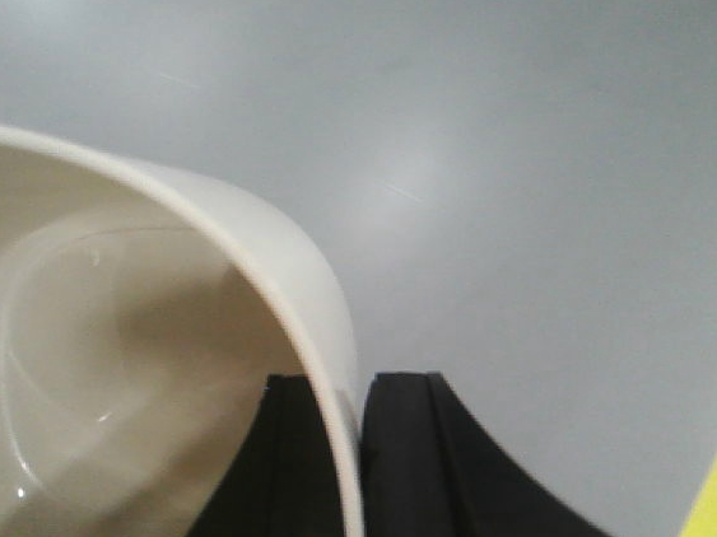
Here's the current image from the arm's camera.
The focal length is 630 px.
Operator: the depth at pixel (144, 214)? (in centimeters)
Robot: 15.7 cm.
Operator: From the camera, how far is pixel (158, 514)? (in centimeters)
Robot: 17.0 cm.
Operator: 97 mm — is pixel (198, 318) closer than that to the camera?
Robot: No.
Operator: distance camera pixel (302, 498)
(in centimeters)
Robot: 8.3 cm.
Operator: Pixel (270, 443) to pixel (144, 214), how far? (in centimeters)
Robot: 8.4 cm.
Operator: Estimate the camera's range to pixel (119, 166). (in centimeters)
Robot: 11.0 cm.
